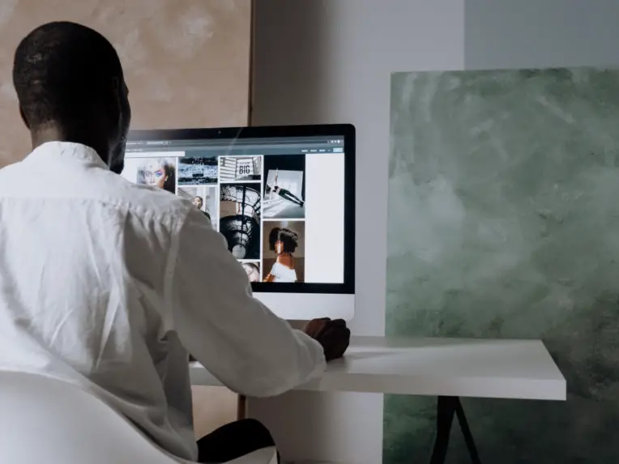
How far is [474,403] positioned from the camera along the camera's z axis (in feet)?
6.61

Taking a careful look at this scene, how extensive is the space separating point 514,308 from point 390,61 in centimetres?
78

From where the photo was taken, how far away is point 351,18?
2.16 m

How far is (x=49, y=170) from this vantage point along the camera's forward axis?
90cm

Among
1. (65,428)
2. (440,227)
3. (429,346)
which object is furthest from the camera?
(440,227)

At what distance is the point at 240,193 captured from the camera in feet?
5.30

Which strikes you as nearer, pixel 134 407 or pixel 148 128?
pixel 134 407

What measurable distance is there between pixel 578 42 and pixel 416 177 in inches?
22.3

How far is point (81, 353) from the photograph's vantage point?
0.82 meters

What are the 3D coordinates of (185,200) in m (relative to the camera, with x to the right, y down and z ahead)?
(-0.15, -0.04, 0.90)

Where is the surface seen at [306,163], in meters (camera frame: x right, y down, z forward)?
(-0.01, -0.15, 1.59)

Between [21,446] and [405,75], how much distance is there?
1.58 meters

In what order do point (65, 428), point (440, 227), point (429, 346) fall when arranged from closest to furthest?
1. point (65, 428)
2. point (429, 346)
3. point (440, 227)

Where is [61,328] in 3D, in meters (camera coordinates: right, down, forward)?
(-0.28, 0.11, 0.82)

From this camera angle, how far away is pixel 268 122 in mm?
2166

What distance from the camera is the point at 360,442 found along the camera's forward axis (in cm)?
210

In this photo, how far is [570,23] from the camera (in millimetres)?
2015

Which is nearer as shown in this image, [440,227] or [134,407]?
[134,407]

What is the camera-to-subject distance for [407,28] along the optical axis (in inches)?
83.5

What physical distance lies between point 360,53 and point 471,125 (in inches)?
15.5

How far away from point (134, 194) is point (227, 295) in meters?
0.17

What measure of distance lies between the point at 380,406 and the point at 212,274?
1304 millimetres

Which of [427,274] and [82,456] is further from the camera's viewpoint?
[427,274]
